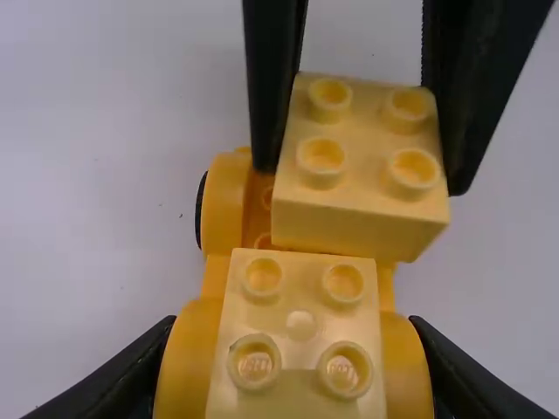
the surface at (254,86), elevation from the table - 66 millimetres.
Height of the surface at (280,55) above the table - 71 millimetres.
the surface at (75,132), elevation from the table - 0 millimetres.
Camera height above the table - 107 millimetres.
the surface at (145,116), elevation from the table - 0 millimetres.
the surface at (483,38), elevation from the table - 77 millimetres.
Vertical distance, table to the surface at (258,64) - 70 millimetres.
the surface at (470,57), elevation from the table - 73 millimetres.
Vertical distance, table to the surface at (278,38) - 74 millimetres.
